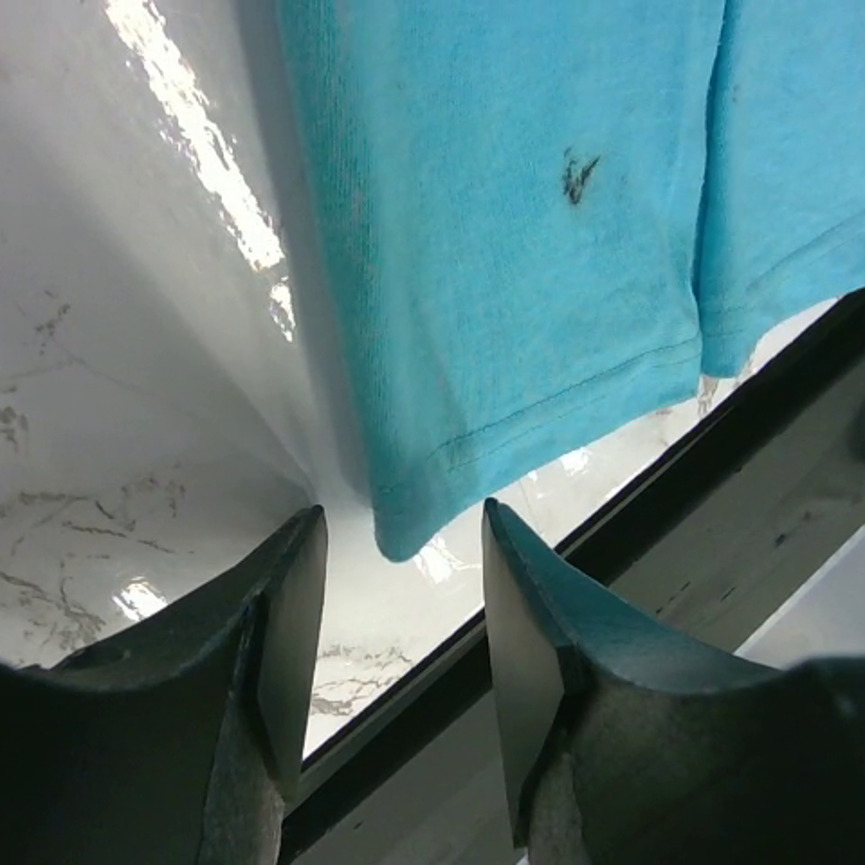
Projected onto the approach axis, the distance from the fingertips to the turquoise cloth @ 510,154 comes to 4.5 cm.
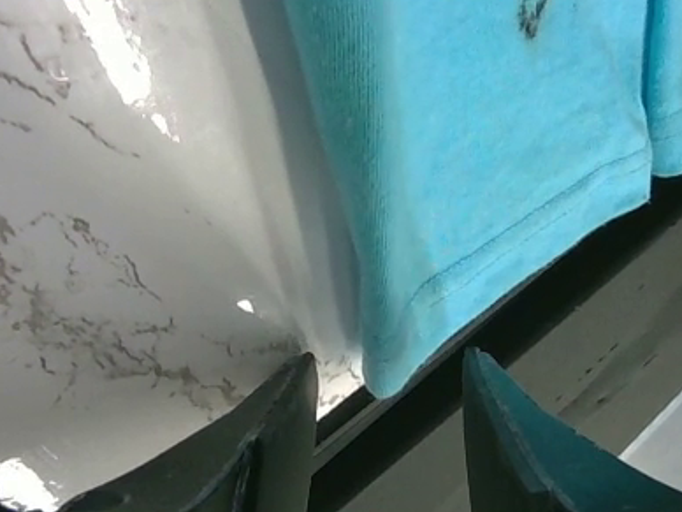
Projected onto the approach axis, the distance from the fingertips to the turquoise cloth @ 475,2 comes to 4.2 cm.
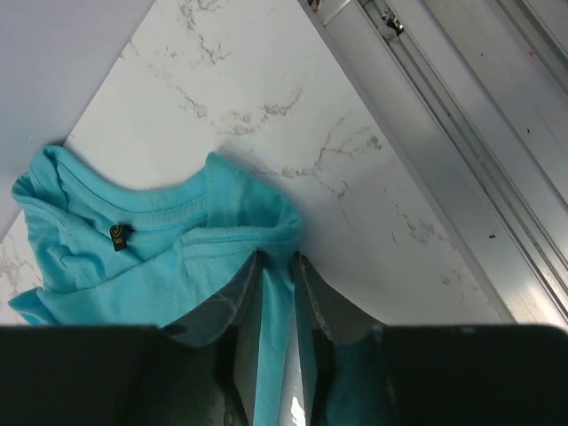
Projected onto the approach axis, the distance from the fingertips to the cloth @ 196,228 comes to 2.5 cm.
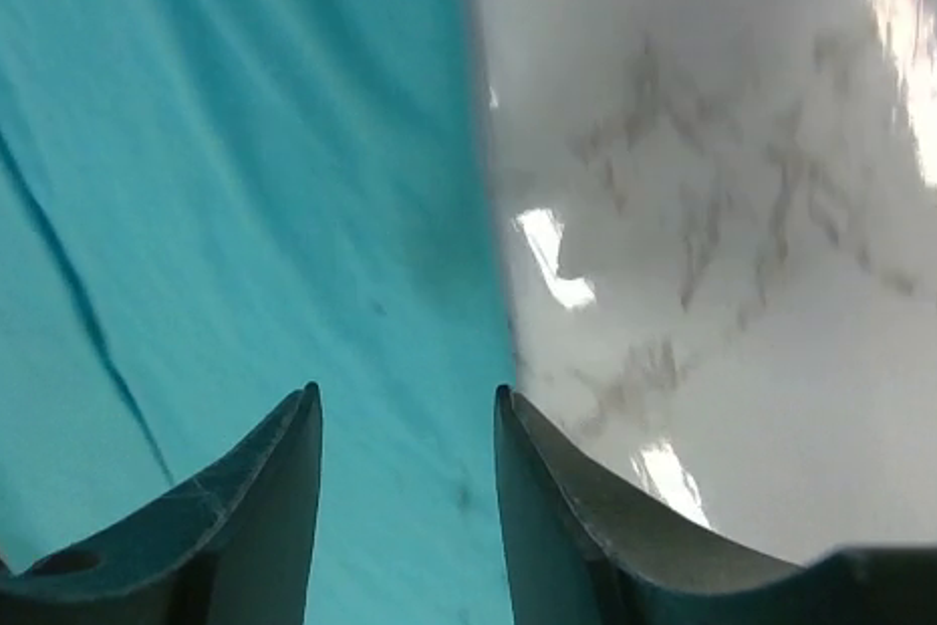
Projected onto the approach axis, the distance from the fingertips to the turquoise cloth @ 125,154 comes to 6.5 cm.
